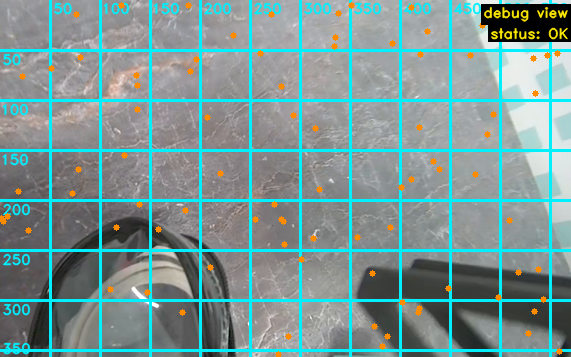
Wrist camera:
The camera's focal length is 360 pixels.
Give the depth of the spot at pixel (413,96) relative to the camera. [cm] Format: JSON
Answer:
{"answer_cm": 41.9}
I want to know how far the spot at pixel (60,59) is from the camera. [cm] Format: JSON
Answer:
{"answer_cm": 19.0}
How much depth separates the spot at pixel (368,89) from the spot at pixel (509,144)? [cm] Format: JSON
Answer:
{"answer_cm": 14.5}
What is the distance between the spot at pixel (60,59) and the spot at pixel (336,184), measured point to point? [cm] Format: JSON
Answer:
{"answer_cm": 21.8}
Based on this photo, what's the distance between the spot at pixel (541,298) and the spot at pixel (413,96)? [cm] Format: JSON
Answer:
{"answer_cm": 32.5}
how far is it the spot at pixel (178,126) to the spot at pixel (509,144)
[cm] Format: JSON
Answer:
{"answer_cm": 44.4}
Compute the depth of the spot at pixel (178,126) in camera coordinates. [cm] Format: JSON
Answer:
{"answer_cm": 22.8}
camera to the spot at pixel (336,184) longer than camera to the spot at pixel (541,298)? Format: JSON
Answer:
{"answer": true}
